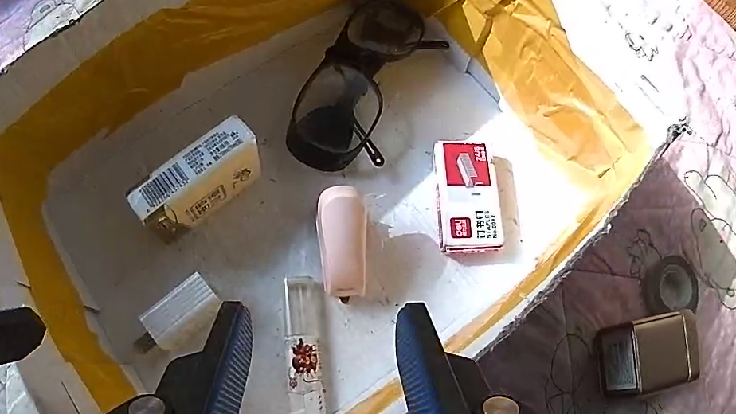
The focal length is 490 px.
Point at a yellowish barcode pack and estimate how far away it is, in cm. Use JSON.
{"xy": [195, 183], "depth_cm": 24.9}
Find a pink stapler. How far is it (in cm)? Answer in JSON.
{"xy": [342, 239], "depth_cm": 25.7}
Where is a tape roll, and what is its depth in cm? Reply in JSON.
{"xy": [673, 283], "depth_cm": 27.5}
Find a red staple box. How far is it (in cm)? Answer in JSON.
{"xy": [470, 197], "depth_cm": 28.9}
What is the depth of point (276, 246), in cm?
29.0
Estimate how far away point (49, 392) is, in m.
0.157
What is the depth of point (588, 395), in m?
0.255
